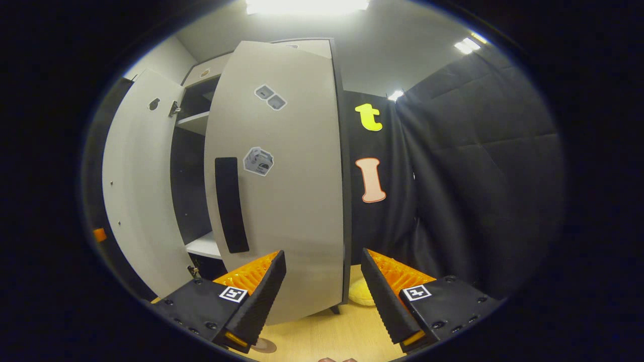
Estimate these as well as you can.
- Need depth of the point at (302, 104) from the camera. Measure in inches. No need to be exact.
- 11 in.
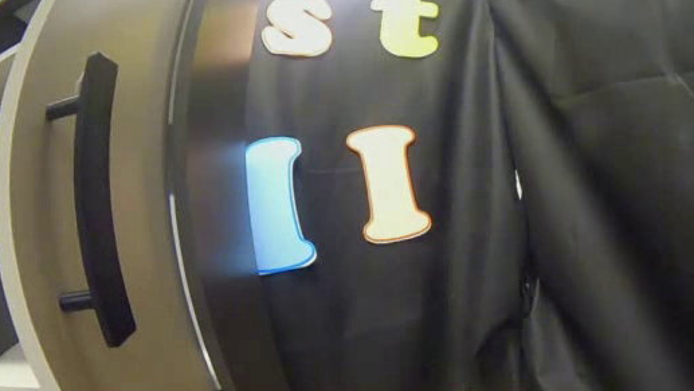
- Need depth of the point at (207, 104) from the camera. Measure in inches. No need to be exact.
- 18 in.
